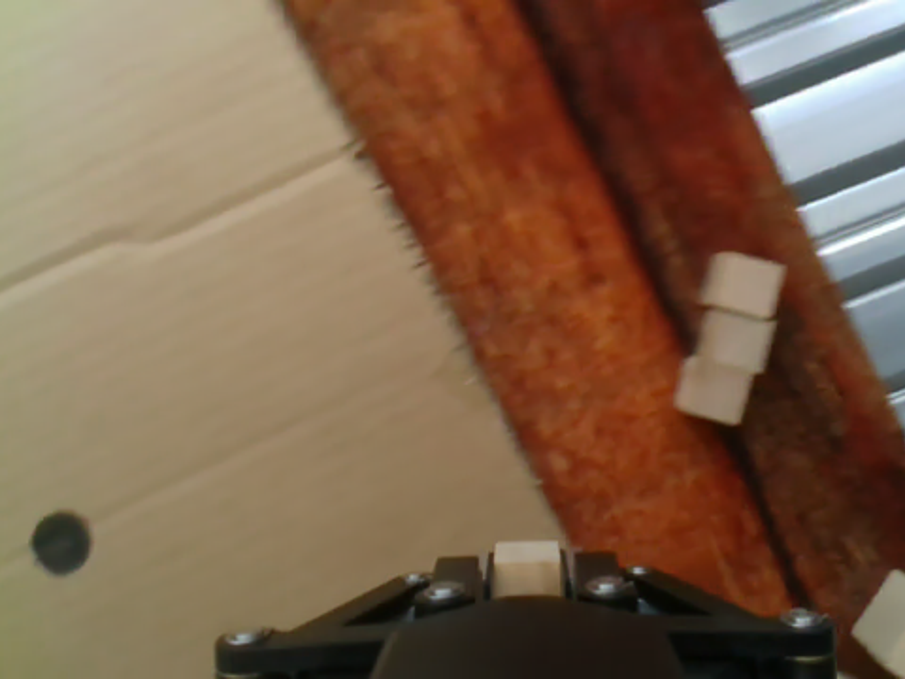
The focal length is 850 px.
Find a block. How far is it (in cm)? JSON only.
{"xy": [743, 283], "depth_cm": 29.6}
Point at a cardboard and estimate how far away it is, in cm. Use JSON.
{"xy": [206, 385], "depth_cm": 30.0}
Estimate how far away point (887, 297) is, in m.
0.320
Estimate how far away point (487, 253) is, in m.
0.311
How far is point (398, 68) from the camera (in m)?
0.308
